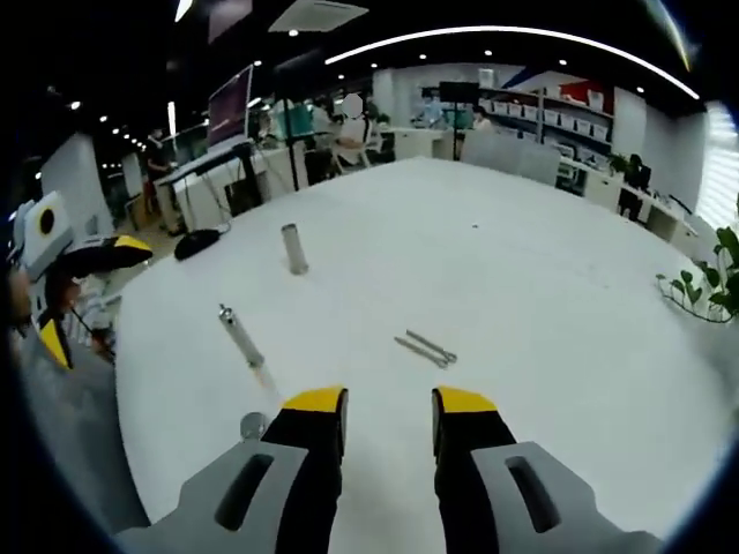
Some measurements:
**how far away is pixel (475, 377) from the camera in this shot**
about 18.0 centimetres

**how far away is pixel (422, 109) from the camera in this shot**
about 433.8 centimetres

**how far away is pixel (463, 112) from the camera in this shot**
about 301.5 centimetres

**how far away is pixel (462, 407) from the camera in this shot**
about 8.1 centimetres

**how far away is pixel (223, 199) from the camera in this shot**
about 157.2 centimetres

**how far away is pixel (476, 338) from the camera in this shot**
about 21.3 centimetres

